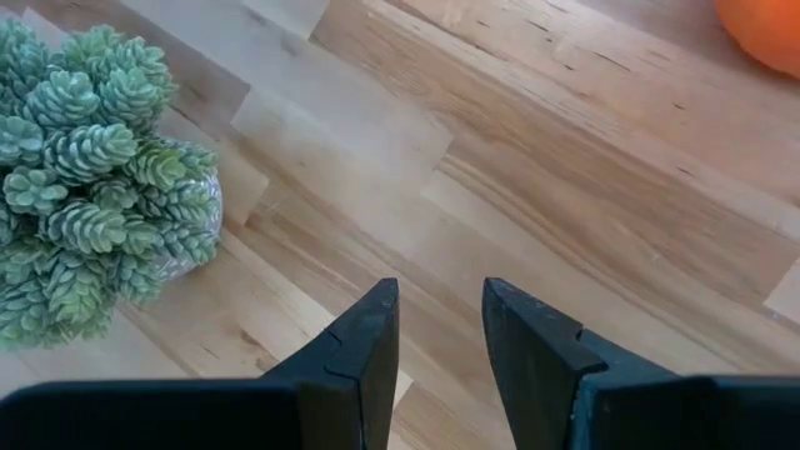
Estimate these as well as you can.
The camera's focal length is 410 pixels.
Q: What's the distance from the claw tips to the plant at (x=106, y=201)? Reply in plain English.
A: Something like 15.2 cm.
